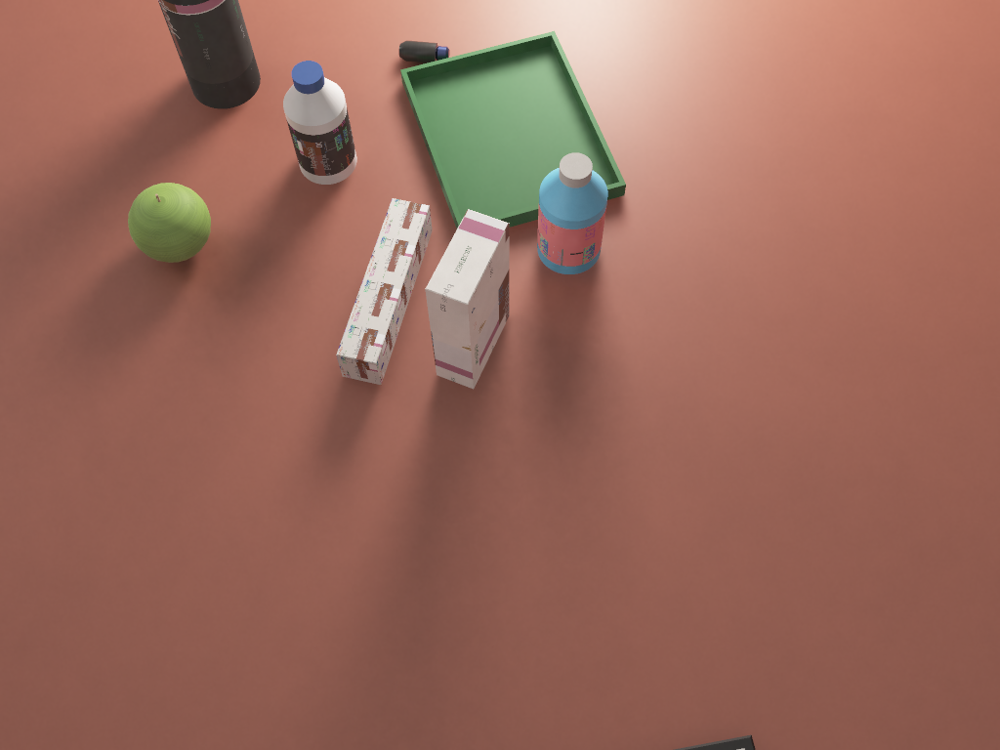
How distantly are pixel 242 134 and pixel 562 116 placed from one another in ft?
1.135

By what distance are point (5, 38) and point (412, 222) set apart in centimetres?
55.8

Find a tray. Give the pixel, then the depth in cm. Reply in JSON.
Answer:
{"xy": [505, 126], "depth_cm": 117.8}

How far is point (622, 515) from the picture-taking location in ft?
3.221

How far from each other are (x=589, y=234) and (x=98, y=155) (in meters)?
0.539

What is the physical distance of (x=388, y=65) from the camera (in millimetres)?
1222

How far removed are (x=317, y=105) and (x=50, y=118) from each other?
34.2 centimetres

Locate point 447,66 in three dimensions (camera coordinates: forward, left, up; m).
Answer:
(1.206, 0.058, 0.339)

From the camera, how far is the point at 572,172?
989 millimetres

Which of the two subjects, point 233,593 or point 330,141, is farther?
point 330,141

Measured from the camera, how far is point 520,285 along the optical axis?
1091 mm

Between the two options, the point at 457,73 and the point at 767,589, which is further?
the point at 457,73

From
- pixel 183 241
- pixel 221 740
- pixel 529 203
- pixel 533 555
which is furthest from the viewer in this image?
pixel 529 203

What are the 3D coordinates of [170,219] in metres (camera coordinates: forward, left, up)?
(1.049, 0.316, 0.149)

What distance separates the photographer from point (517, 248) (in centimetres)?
111.1

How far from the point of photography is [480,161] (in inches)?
45.55

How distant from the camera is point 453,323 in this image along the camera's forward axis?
0.938 m

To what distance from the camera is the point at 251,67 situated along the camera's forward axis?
1.178 metres
